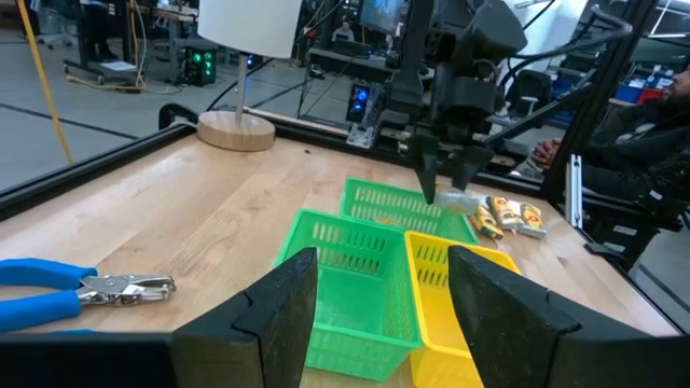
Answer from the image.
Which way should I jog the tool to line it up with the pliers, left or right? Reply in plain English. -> In this image, the pliers sit on the gripper's left.
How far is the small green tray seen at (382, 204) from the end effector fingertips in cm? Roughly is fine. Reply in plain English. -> The distance separating the small green tray seen at (382, 204) from the fingertips is 37 cm.
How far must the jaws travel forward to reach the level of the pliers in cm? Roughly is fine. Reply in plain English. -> Along the tool axis, the pliers sit beyond the tool tip by 13 cm.
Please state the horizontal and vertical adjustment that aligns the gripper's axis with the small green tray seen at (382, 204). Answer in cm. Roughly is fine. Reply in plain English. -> In the end effector's frame, pointing the fingers straight at the small green tray seen at (382, 204) calls for a shift of 3 cm to the right and 11 cm down.
